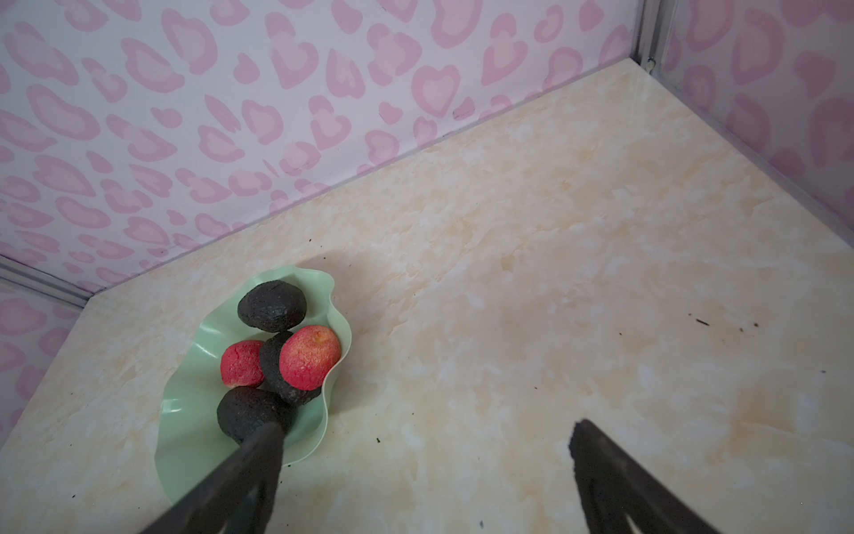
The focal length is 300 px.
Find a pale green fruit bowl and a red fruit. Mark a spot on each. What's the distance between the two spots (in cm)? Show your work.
Pale green fruit bowl: at (194, 446), depth ≈ 29.9 cm
Red fruit: at (309, 354), depth ≈ 27.5 cm
Offset across the image ≈ 15.5 cm
Depth offset = 29.9 − 27.5 = 2.4 cm
Straight-line distance = √(offset across the image² + depth offset²) = √(15.5² + 2.4²) = 15.7 cm
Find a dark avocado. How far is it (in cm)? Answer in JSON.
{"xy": [274, 306], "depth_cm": 30.7}
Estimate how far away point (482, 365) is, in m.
0.281
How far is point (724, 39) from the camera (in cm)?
33.8
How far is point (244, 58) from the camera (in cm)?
39.7
